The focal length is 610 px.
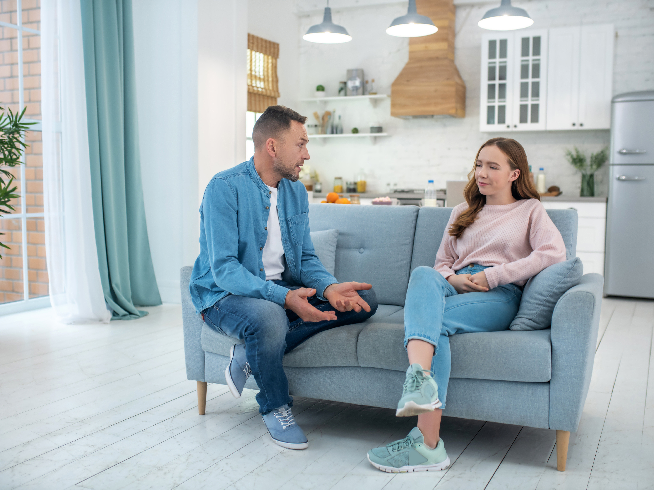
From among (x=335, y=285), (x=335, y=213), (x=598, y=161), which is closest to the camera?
(x=335, y=285)

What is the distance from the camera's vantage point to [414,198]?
5.86 m

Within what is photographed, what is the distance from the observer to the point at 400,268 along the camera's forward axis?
8.56ft

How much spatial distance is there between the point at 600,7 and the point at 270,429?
513 cm

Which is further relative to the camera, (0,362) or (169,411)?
(0,362)

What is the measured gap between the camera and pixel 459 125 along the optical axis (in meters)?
6.10

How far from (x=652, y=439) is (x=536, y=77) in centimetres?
403

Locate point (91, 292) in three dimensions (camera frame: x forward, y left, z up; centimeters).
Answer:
(392, 150, -30)

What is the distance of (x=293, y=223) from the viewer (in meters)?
2.27

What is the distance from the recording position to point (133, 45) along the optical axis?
4370 mm

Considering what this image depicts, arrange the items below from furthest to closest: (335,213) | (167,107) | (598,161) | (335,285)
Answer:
(598,161) → (167,107) → (335,213) → (335,285)

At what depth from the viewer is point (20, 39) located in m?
4.06

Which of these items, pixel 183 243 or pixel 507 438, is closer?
pixel 507 438

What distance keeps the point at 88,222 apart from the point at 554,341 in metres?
3.07

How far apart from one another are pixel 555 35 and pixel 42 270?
4.54 m

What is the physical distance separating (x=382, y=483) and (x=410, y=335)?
16.9 inches

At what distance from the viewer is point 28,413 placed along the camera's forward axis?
2.32 meters

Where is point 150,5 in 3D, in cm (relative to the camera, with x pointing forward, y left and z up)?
(446, 128, 174)

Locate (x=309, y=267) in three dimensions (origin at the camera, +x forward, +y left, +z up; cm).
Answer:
(231, 7, -8)

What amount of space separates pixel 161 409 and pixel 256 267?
2.38 feet

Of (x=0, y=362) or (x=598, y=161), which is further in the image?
(x=598, y=161)

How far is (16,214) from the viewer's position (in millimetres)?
4111

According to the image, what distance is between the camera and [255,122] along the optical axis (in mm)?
5663
